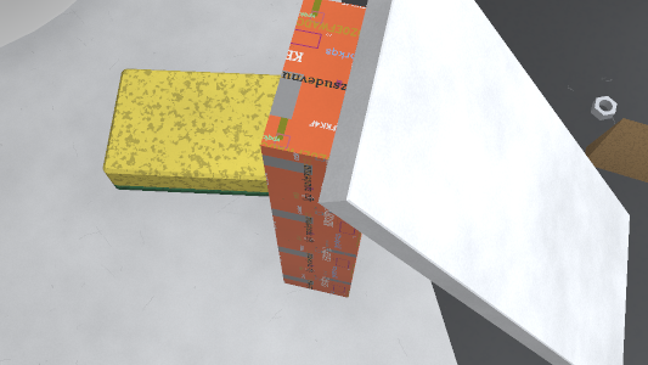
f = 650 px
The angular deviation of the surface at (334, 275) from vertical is 0°.
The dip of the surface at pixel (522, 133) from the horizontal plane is 51°.
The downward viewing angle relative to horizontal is 67°.
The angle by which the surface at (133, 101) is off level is 0°.
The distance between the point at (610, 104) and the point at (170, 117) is 27.5 cm.
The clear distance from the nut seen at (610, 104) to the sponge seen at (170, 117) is 18.7 cm.
